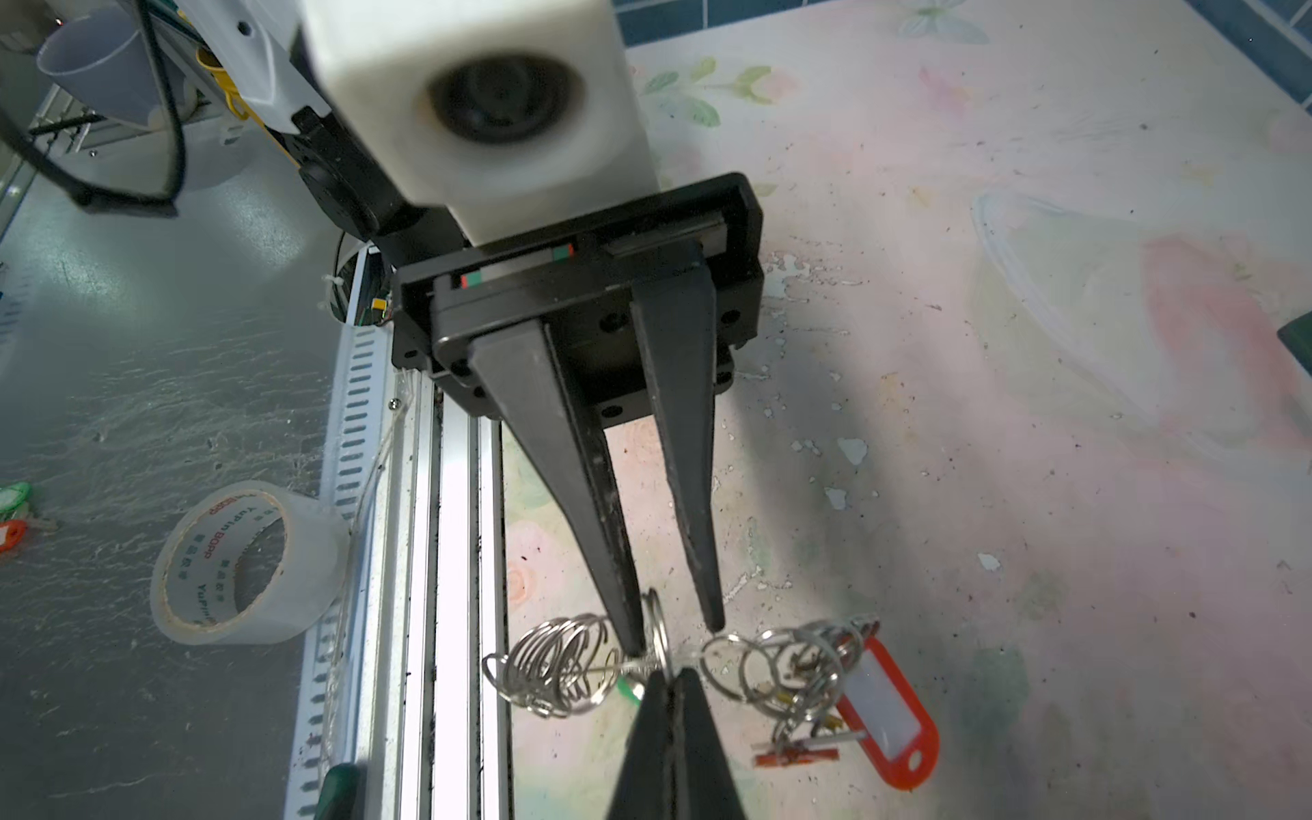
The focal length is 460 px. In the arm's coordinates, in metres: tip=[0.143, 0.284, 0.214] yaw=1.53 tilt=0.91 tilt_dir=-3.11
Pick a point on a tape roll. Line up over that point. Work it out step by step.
Tape roll: at (193, 607)
Going straight down, the gripper lands at: (693, 672)
Error right in the picture ≈ -0.314 m
Error up in the picture ≈ 0.035 m
Picture right, in the arm's axes = (cos(yaw), sin(yaw)) = (cos(1.53), sin(1.53)) = (0.041, 0.999)
Picture up, in the arm's axes = (-sin(yaw), cos(yaw)) = (-0.999, 0.041)
Move = error right × picture right + error up × picture up = -0.314 × (0.041, 0.999) + 0.035 × (-0.999, 0.041) = (-0.048, -0.312) m
Target = tip + move = (0.143, 0.284) + (-0.048, -0.312) = (0.095, -0.028) m
Distance to move = √((-0.048)² + (-0.312)²) = 0.316 m
Lined up before moving (within 0.02 m)? 0.316 ≥ 0.02, so no
